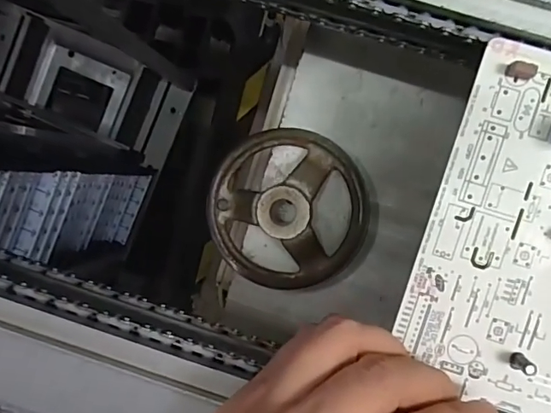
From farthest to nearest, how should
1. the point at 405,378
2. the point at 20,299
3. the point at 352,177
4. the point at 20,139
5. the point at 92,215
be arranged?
the point at 92,215, the point at 20,139, the point at 352,177, the point at 20,299, the point at 405,378

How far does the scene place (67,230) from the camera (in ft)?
1.994

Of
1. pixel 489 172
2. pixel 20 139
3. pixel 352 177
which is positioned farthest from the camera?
pixel 20 139

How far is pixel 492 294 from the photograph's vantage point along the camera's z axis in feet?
0.624

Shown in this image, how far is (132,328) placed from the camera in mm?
209

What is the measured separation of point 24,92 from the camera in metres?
0.779

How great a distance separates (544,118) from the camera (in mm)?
184

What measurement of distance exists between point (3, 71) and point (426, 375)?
80.8cm

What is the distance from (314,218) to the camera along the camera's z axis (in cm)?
30.2

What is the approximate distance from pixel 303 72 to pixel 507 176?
0.485ft

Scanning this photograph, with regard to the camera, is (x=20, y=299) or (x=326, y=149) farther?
(x=326, y=149)

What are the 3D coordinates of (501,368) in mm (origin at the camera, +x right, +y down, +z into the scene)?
(90, 65, 191)

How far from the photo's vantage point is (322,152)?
0.288m

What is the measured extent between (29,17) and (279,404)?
78.5 cm

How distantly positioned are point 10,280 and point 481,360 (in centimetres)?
20.0

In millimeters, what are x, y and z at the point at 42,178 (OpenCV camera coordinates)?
(-233, -28, 491)

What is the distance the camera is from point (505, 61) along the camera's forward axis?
0.602ft

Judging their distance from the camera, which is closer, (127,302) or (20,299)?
(20,299)

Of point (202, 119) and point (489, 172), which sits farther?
point (202, 119)

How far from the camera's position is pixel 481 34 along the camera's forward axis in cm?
18.6

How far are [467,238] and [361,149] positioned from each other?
4.65 inches

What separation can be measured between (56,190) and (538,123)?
46.0 cm

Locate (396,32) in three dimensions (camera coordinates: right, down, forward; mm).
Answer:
(54, -78, 215)
